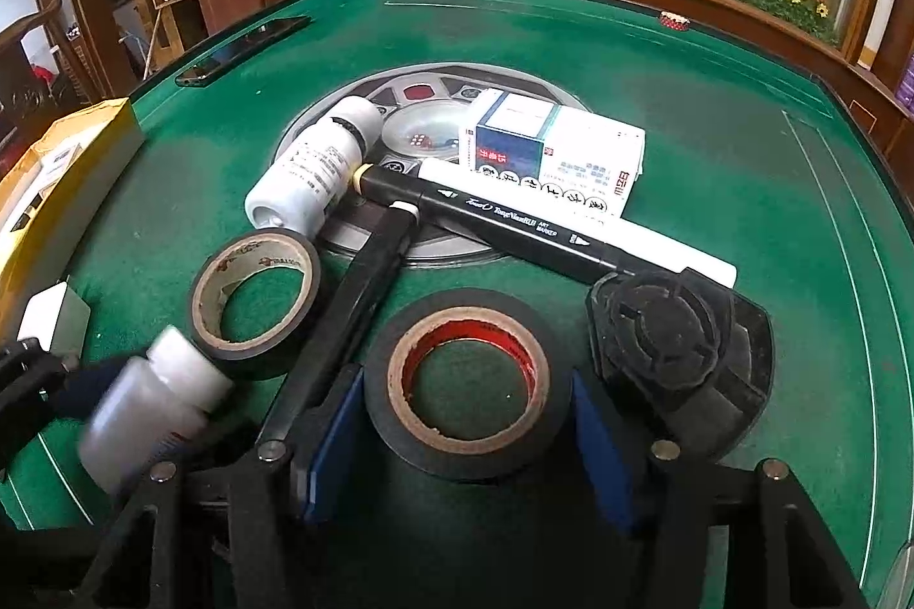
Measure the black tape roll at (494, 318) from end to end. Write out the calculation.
Physical size ≈ 6.1 cm
Endpoints: (364, 385), (571, 385)
Apparent size = 571 − 364 = 207 px
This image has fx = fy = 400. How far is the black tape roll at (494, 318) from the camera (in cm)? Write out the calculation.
Distance from the camera = focal length × physical size / apparent size = 400 × 6.1 / 207 = 11.8 cm
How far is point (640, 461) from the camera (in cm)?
7.1
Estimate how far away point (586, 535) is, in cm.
9.5
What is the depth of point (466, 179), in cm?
16.4
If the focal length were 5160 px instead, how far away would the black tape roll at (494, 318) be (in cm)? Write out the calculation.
Distance from the camera = focal length × physical size / apparent size = 5160 × 6.1 / 207 = 152.1 cm
